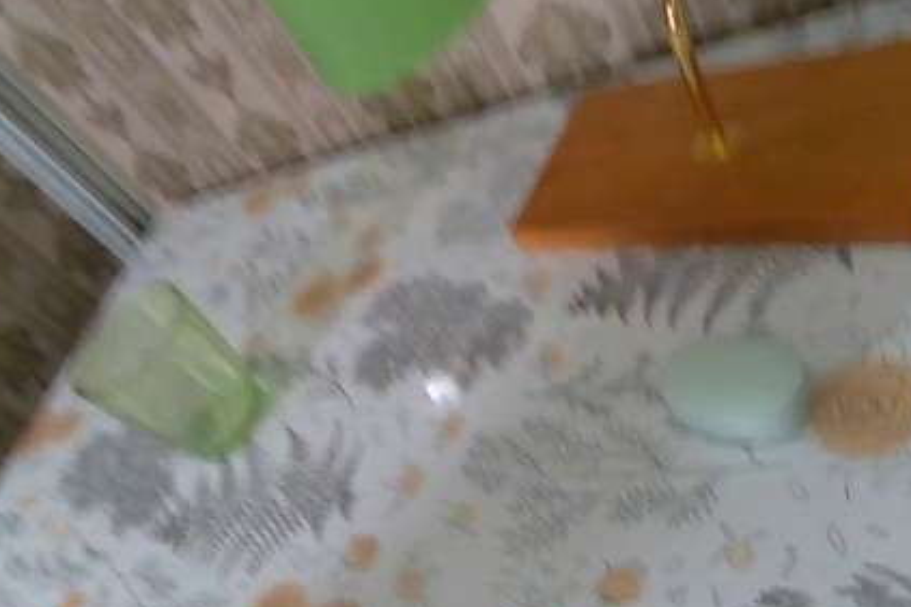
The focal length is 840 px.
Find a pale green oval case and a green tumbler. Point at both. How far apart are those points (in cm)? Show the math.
Pale green oval case: at (737, 390), depth ≈ 33.4 cm
Green tumbler: at (169, 369), depth ≈ 46.6 cm
Difference in the image plane ≈ 27.1 cm
Depth difference = 46.6 - 33.4 = 13.2 cm
Total distance = sqrt(difference in the image plane^2 + depth difference^2) = sqrt(27.1^2 + 13.2^2) = 30.1 cm
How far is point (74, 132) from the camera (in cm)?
78.5
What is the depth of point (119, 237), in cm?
84.4
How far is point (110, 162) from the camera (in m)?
0.807
